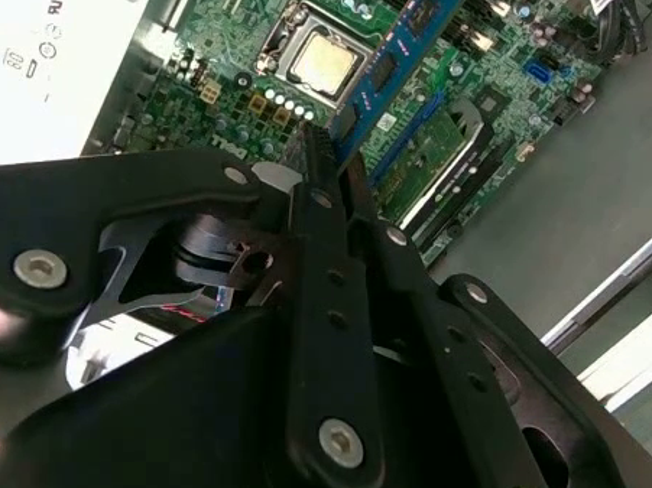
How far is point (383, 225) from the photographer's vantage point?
0.447ft

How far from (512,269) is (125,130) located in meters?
0.271

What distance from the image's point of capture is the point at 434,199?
0.336 metres

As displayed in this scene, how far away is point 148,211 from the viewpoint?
0.094 metres

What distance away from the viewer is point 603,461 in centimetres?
9.6

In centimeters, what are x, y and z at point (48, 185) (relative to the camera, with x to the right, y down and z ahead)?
(-4.3, -0.9, 8.5)

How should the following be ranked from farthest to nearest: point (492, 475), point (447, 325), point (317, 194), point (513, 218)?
point (513, 218) > point (317, 194) > point (447, 325) > point (492, 475)

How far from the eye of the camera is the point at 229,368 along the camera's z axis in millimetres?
78

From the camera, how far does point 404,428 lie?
8.5 centimetres

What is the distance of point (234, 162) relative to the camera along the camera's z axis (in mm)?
122

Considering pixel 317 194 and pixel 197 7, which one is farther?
pixel 197 7

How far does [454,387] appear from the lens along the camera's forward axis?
8.6cm

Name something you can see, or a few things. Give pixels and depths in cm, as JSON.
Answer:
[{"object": "stick", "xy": [431, 6], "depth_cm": 14.6}]

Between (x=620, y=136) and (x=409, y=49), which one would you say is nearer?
(x=409, y=49)

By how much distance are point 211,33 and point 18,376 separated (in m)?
0.310

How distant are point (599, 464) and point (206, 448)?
0.214 ft

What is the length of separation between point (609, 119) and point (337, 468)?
0.345m

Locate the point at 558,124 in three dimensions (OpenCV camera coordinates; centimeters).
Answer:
(14.9, -7.7, 37.5)
